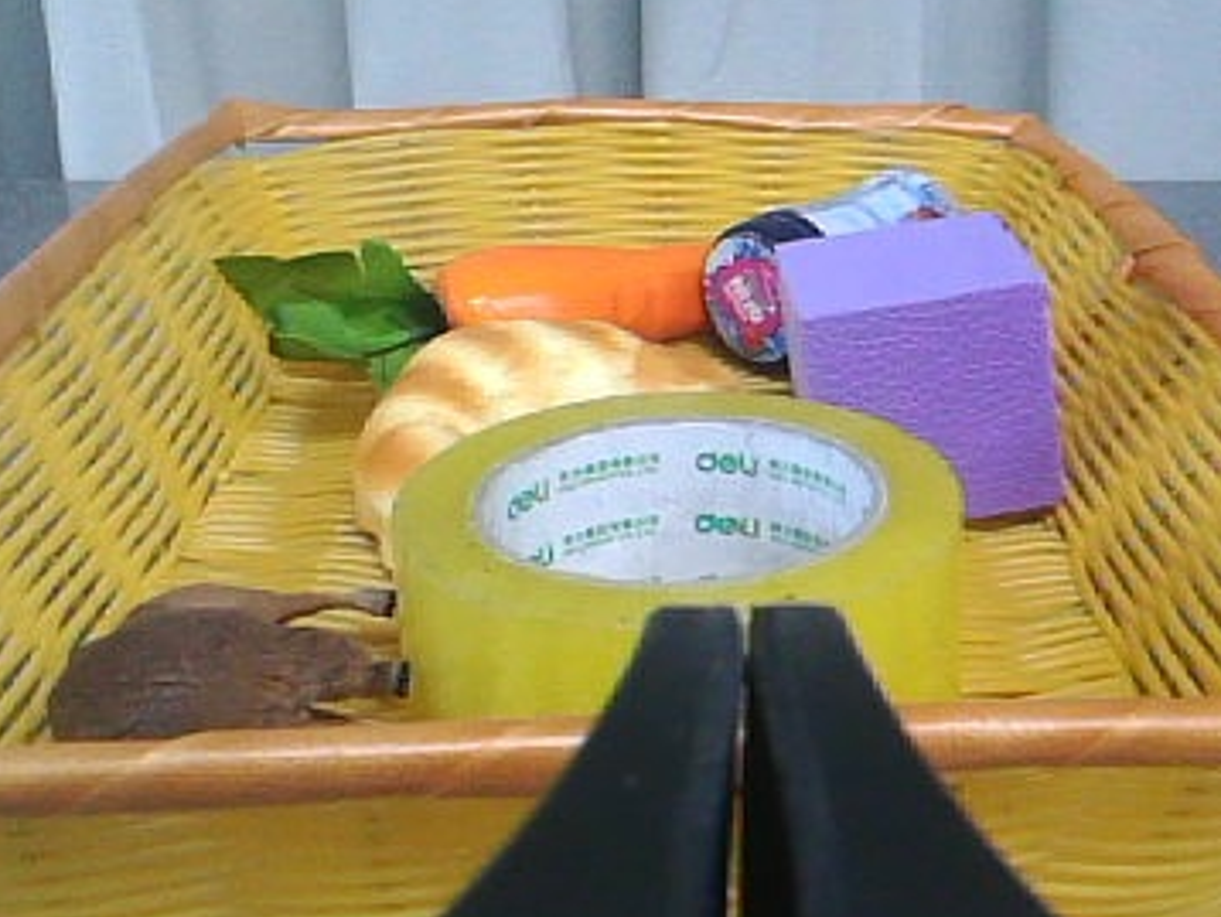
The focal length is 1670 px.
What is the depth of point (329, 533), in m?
0.41
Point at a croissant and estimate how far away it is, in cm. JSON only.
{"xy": [486, 373], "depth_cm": 42.3}
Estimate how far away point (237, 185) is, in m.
0.53
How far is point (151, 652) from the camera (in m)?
0.29
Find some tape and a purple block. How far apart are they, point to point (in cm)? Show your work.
Tape: at (584, 516), depth ≈ 35.7 cm
Purple block: at (915, 322), depth ≈ 39.3 cm
Difference in the image plane ≈ 8.5 cm
Depth difference = 39.3 - 35.7 = 3.6 cm
Total distance = √(difference in the image plane² + depth difference²) = √(8.5² + 3.6²) = 9.2 cm
